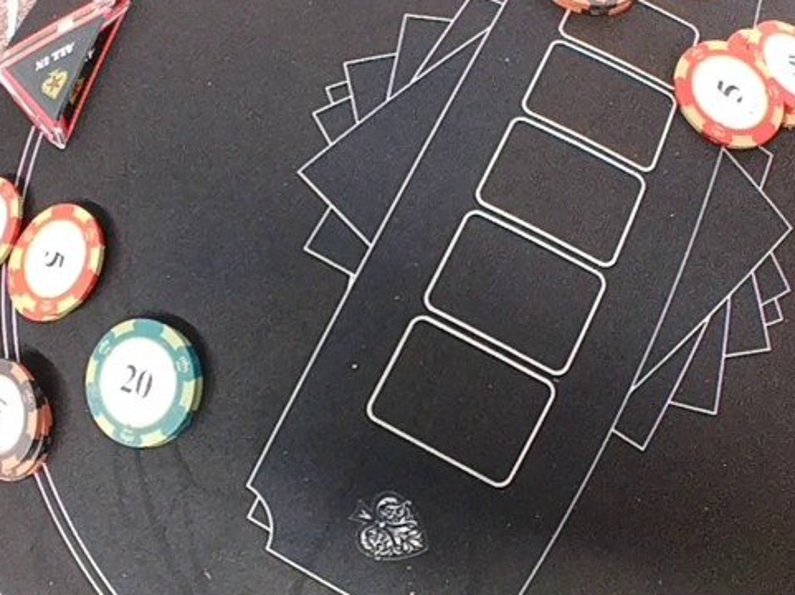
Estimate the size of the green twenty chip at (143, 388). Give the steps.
Physical size ~ 4.0 cm
Endpoints: (143, 319), (143, 448)
Apparent size = 448 - 319 = 129 px
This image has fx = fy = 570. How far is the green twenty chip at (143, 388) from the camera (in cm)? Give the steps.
Distance = focal length * physical size / apparent size = 570 * 4.0 / 129 = 17.7 cm
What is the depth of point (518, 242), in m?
0.156
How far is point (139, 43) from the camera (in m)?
0.182
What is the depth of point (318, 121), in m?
0.168
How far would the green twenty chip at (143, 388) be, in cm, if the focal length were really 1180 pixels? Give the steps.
Distance = focal length * physical size / apparent size = 1180 * 4.0 / 129 = 36.6 cm
